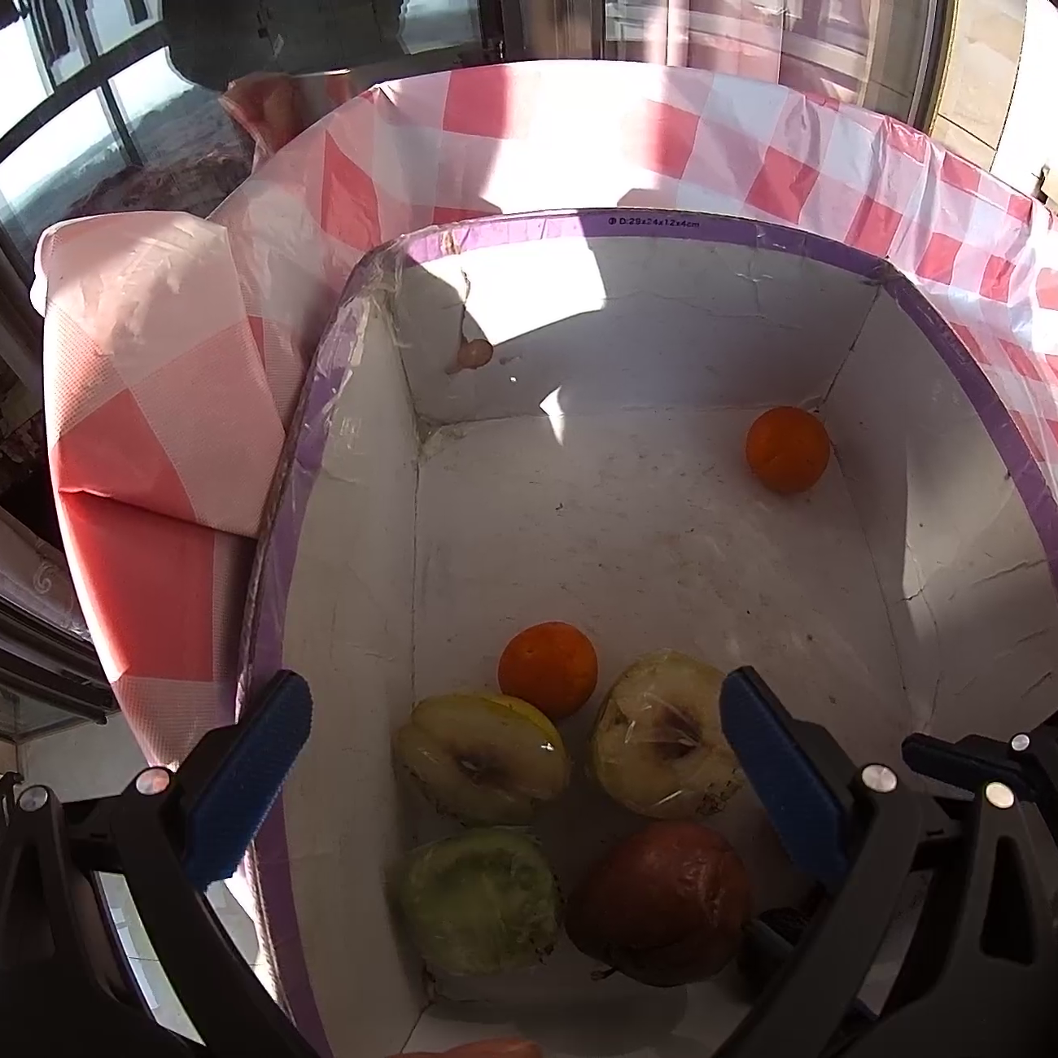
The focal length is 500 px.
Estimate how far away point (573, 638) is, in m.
0.20
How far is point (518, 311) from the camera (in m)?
0.22
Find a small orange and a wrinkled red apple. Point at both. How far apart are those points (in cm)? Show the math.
Small orange: at (548, 668), depth ≈ 18.8 cm
Wrinkled red apple: at (662, 900), depth ≈ 12.1 cm
Difference across the image ≈ 7.0 cm
Depth difference = 18.8 − 12.1 = 6.7 cm
Distance = √(difference across the image² + depth difference²) = √(7.0² + 6.7²) = 9.7 cm
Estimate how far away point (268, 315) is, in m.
0.12
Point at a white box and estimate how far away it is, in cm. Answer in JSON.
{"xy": [349, 570], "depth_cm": 16.2}
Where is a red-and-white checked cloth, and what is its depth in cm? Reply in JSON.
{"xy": [748, 163], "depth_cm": 26.6}
